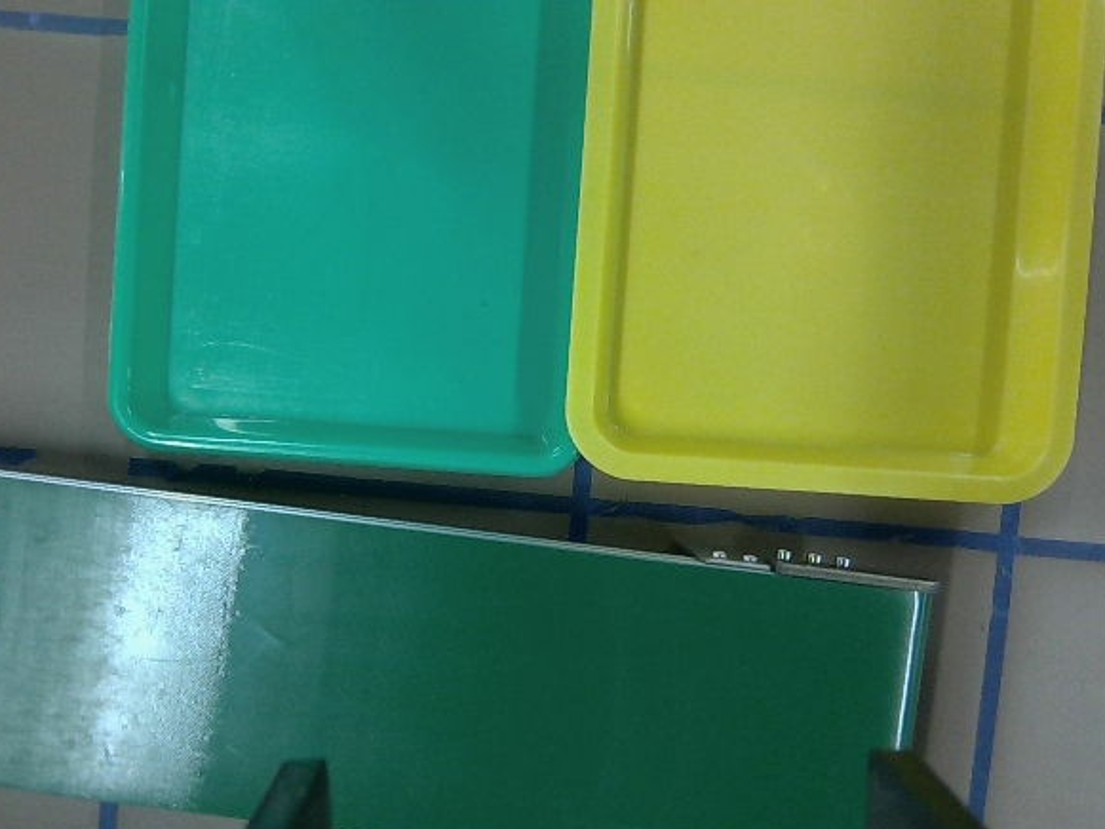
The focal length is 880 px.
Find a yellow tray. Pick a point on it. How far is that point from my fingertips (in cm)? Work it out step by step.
Where the fingertips would meet: pixel (593, 781), depth ≈ 16.0 cm
Yellow tray: pixel (833, 229), depth ≈ 48.2 cm
Forward = object depth - fingertip depth = 48.2 - 16.0 = 32.2 cm
Right of the fingertips ≈ 15.4 cm
Down from the fingertips ≈ -18.2 cm
Distance = sqrt(forward^2 + right^2 + down^2) = sqrt(32.2^2 + 15.4^2 + (-18.2)^2) = 40.1 cm
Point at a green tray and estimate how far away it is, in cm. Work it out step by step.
Pixel: (347, 227)
Opposite edges: (120, 221), (574, 238)
Size in pixels = sqrt((574 - 120)^2 + (238 - 221)^2) = 454 px
True size ≈ 23.8 cm
Depth = focal length * true size / size in pixels = 880 * 23.8 / 454 = 46.1 cm
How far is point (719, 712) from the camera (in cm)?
42.0
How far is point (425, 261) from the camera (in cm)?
48.1
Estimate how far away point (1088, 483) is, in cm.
48.8
